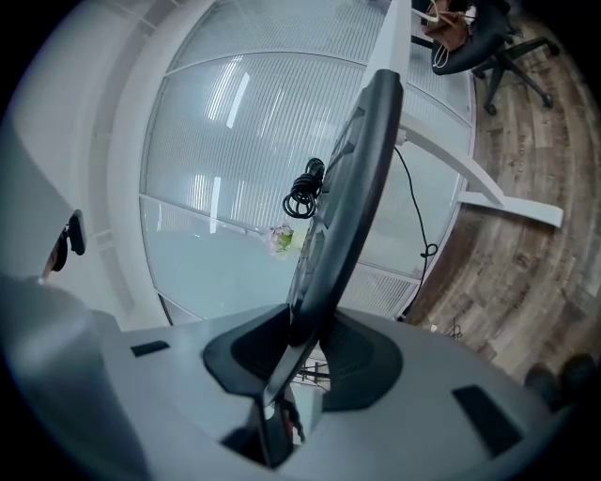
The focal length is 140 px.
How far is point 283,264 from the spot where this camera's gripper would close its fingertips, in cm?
72.8

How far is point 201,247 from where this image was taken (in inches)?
34.05

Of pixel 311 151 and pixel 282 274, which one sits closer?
pixel 311 151

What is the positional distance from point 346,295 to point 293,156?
2.737ft

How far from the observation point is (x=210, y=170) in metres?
0.694

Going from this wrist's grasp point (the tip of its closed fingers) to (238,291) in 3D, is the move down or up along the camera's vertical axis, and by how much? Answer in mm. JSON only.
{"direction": "down", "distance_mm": 337}

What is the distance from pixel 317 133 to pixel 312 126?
1.88 inches

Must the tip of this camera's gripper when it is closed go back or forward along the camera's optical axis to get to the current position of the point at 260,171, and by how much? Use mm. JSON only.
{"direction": "forward", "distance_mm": 566}

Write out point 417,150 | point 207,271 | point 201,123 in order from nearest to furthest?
point 417,150 < point 201,123 < point 207,271

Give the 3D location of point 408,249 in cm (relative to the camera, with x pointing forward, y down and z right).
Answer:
(68.3, 6.7, 59.1)

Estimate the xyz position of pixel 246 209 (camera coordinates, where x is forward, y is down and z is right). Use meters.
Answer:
(0.745, -0.152, -0.313)

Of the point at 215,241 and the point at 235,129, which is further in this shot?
the point at 215,241

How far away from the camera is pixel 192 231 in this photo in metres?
0.838

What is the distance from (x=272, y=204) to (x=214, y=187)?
0.377 meters

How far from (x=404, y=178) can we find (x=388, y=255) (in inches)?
16.17

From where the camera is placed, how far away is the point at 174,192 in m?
0.760

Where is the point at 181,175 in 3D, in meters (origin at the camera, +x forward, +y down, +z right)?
(0.718, -0.409, -0.797)

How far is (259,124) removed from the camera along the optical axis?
595mm

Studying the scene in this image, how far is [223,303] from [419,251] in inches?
55.89

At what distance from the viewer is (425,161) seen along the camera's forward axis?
1.765 feet

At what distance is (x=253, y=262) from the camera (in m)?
0.841

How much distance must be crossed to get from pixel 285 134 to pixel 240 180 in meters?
0.333

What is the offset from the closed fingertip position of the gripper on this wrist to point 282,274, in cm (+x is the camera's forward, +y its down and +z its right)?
(73.3, 17.5, -12.0)

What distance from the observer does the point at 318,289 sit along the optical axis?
3.22 inches

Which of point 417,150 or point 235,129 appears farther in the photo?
point 235,129

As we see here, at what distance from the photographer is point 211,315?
42.52 inches

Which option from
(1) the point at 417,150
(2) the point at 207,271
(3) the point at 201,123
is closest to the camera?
(1) the point at 417,150
